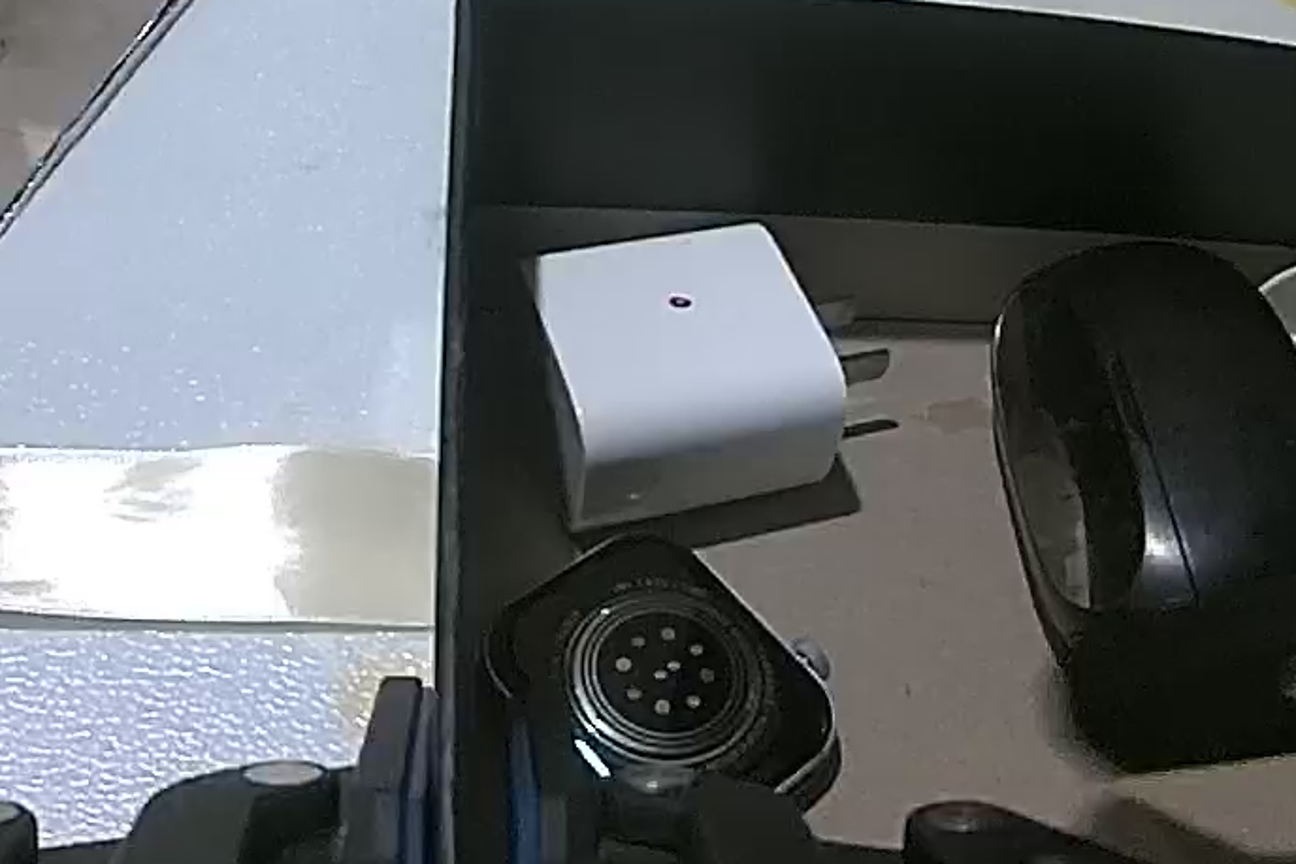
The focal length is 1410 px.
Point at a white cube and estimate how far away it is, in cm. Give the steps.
Location: (694, 366)
Opposite edges: (552, 393), (833, 349)
Size in the image = sqrt((833 - 552)^2 + (393 - 349)^2) = 284 px
Real size: about 4.3 cm
Distance = focal length * real size / size in the image = 1410 * 4.3 / 284 = 21.3 cm
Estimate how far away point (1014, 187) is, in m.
0.23
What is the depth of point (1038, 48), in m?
0.20
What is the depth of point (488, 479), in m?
0.22
